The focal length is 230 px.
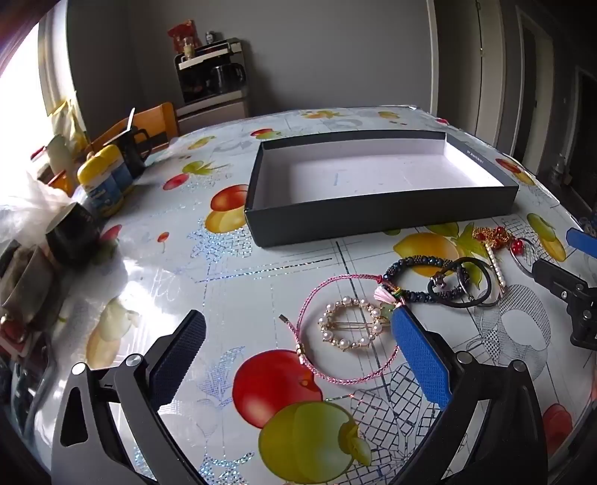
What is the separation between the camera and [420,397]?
0.097 meters

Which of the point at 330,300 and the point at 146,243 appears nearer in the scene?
the point at 330,300

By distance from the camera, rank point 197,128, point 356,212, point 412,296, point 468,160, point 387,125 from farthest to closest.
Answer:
point 197,128 → point 387,125 → point 468,160 → point 356,212 → point 412,296

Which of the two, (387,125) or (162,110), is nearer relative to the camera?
(387,125)

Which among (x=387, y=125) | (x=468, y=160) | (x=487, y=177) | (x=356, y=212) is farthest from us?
(x=387, y=125)

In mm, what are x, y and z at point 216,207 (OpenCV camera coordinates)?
(-99, -47, 261)

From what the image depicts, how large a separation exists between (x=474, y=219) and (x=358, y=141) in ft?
0.620

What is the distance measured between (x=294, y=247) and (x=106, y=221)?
349mm

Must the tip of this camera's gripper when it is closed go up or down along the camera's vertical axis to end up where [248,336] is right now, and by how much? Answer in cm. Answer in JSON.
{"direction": "down", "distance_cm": 2.5}

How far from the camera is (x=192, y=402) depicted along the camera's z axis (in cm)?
10.9

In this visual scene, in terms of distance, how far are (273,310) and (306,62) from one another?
1.466 metres

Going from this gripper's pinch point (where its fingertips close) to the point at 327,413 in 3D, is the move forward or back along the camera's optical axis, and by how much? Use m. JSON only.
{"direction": "back", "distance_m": 0.030}

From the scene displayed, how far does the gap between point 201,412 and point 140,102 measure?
1623mm

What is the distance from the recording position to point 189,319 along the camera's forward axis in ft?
0.307

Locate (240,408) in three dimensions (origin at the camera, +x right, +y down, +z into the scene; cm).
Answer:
(-3.4, 9.4, 10.6)

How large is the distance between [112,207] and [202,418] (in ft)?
1.239

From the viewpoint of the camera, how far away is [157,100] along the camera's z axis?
1.037 m

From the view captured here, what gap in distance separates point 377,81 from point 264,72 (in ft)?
2.380

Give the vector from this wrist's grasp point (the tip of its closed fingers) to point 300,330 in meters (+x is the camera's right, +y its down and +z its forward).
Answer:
(0.001, 0.019, 0.011)

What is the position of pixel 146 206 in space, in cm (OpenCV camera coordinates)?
(-23.9, -6.4, 30.0)

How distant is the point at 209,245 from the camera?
0.698 feet

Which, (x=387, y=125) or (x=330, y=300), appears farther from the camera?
(x=387, y=125)

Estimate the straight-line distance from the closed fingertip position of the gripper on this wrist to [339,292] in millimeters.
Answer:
40

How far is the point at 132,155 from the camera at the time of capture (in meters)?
0.397

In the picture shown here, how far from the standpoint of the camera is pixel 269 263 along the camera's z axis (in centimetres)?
18.7

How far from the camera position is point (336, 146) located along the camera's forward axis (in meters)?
0.298

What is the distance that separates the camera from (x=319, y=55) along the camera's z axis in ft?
3.368
